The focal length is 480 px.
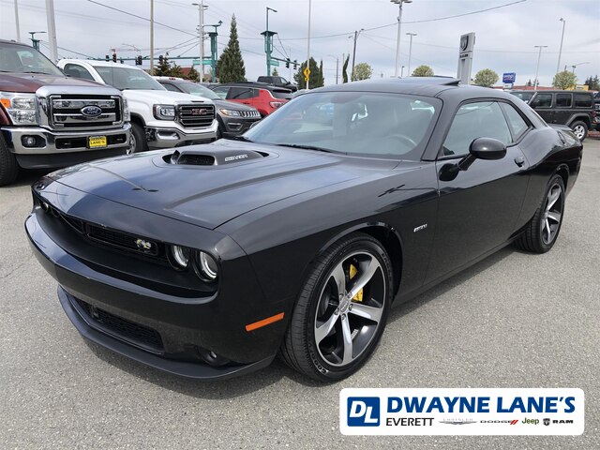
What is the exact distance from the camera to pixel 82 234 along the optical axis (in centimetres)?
230

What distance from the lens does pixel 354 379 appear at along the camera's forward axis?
2426 mm

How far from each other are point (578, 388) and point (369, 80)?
2609mm

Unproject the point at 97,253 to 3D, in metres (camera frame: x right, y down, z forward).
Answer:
(-0.92, 0.13, 2.17)

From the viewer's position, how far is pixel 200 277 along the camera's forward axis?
6.23ft

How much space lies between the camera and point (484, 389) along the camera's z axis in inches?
93.4

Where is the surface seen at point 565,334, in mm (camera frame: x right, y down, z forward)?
(1664, 684, 2986)

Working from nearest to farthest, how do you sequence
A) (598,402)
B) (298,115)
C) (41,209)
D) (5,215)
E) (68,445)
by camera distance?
(68,445) < (598,402) < (41,209) < (298,115) < (5,215)

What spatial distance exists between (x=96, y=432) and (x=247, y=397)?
0.66 m

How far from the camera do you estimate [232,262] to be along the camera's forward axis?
180 centimetres

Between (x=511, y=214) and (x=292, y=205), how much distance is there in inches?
91.1

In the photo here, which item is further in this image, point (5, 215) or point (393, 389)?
point (5, 215)

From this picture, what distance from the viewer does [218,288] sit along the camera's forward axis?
72.0 inches

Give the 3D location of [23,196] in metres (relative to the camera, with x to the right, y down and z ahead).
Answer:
(-3.47, -0.36, 5.99)

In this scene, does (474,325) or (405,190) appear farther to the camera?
(474,325)

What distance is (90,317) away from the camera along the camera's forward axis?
2.39m

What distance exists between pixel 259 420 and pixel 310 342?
1.32ft

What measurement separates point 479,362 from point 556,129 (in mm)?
3114

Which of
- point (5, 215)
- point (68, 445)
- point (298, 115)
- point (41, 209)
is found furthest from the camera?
point (5, 215)

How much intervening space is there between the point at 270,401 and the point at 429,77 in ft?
9.51

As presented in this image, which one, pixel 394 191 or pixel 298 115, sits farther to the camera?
pixel 298 115

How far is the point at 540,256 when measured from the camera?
14.5ft

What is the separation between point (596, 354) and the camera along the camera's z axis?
276 cm
